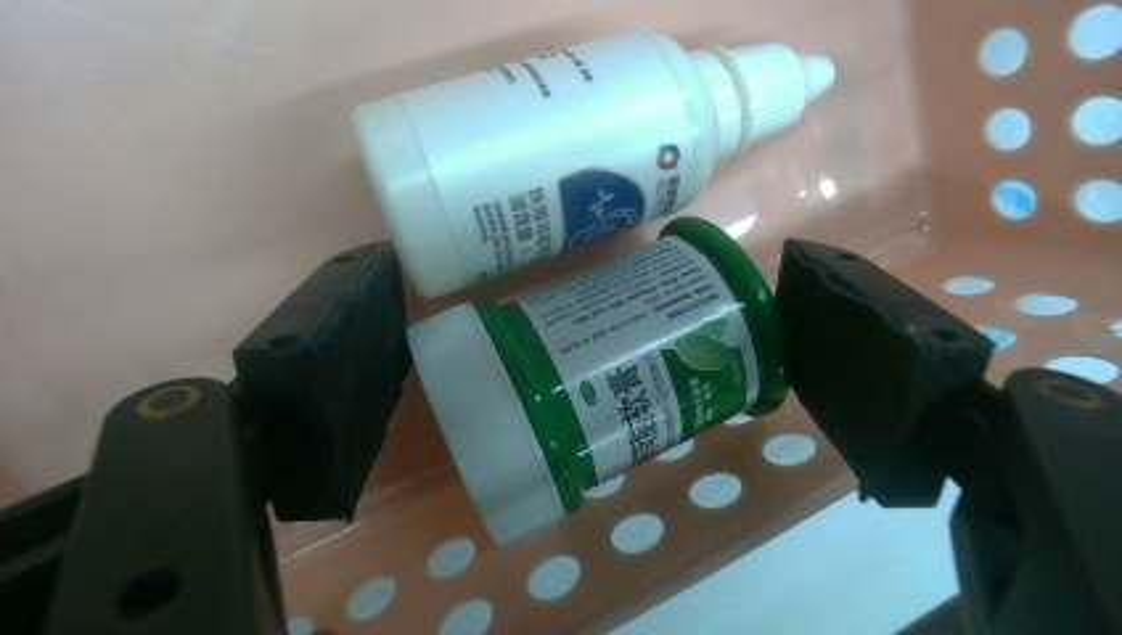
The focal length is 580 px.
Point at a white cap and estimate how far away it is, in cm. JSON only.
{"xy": [490, 427], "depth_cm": 8.1}
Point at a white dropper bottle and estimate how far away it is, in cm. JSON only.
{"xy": [570, 152], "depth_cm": 8.2}
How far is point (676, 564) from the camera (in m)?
0.088
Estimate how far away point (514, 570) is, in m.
0.097
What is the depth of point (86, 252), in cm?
9.3
